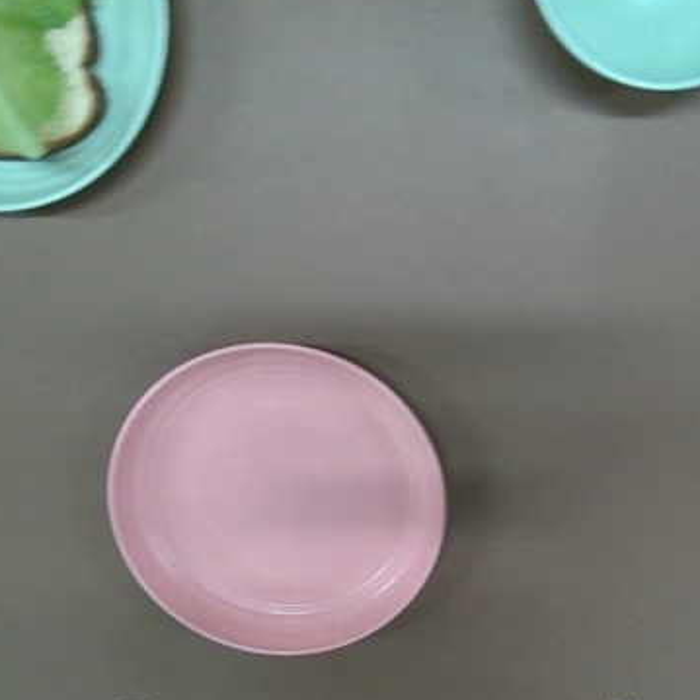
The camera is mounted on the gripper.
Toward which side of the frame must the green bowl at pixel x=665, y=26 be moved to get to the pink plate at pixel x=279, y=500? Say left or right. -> left
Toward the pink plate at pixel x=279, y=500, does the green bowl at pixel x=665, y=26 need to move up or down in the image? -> down
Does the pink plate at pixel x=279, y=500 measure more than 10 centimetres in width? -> yes
